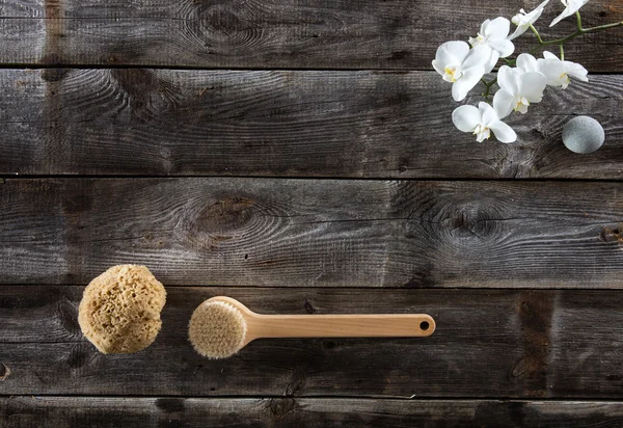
The image puts the gray stone at a depth of 128 centimetres.
Between the beige sponge at <122, 310> and the gray stone at <583, 134>, the distance is 69 centimetres.
The distance between the lens and the wooden bath brush is 129 centimetres.
The brush handle at <341, 326> and the wooden bath brush at <248, 325> sit about 13 centimetres from each other.
